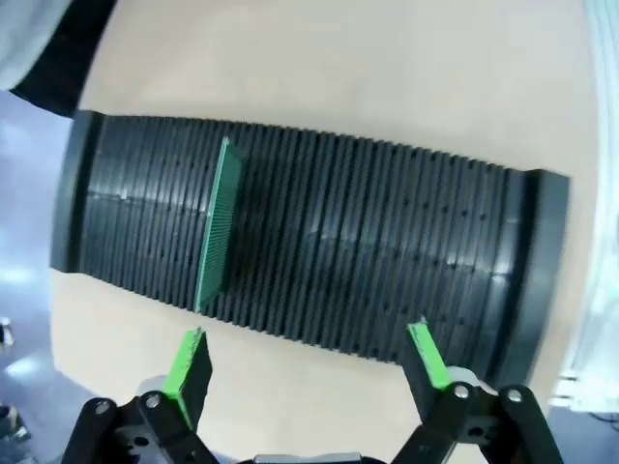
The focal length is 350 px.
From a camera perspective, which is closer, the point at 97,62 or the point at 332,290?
the point at 332,290

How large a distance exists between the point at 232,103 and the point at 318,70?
0.291 ft

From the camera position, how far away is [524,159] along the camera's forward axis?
0.877ft

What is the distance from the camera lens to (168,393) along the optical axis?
0.09 metres

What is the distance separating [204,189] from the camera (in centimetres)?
29.8

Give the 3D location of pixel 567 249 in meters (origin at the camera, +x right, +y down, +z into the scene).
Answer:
(0.236, 0.011, 0.259)

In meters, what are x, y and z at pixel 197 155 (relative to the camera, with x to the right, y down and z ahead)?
(-0.100, -0.074, 0.299)

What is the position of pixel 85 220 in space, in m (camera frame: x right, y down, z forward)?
(-0.239, -0.018, 0.322)

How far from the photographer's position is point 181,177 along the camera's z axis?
0.30 meters

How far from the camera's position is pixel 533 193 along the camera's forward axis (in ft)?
0.76

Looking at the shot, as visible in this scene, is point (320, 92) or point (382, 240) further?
point (320, 92)

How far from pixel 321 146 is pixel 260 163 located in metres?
0.05

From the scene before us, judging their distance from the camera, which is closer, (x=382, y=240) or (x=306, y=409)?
(x=382, y=240)

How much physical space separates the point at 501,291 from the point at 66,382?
6.270ft

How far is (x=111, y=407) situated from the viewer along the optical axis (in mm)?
84

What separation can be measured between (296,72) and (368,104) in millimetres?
76

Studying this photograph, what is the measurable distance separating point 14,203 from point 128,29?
69.78 inches

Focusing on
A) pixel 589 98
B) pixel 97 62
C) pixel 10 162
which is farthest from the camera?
pixel 10 162

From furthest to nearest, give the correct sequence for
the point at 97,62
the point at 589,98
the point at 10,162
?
the point at 10,162 > the point at 97,62 > the point at 589,98

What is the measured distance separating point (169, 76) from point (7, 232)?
191.2cm

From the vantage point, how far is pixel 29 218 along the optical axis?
140.5cm

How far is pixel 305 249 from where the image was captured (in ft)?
0.92

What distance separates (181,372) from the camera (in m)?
0.10
